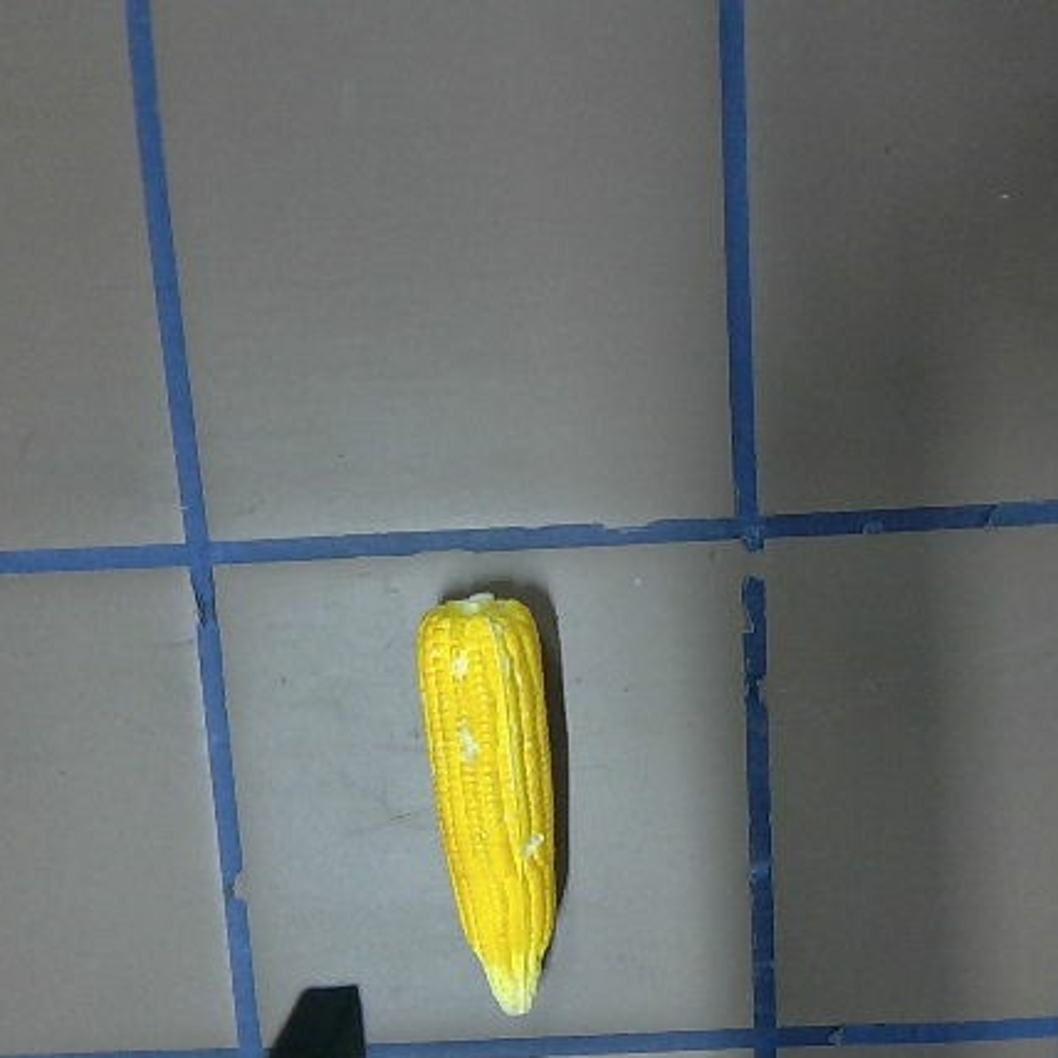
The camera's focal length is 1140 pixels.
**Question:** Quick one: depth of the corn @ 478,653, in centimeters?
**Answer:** ~45.5 cm

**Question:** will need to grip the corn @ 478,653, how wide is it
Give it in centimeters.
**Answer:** ~4.7 cm

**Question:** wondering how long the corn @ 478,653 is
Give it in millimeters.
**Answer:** ~187 mm

